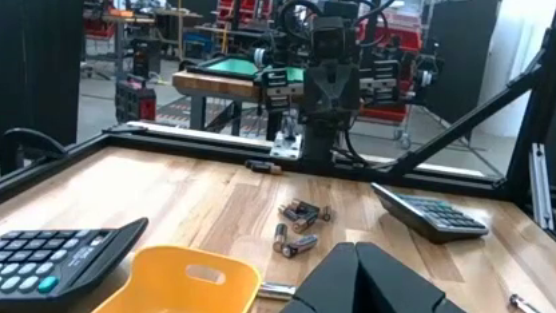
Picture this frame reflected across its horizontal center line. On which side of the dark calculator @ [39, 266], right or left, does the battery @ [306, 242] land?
right

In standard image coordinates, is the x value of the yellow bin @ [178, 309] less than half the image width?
yes

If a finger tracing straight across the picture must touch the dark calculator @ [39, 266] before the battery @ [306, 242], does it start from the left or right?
left

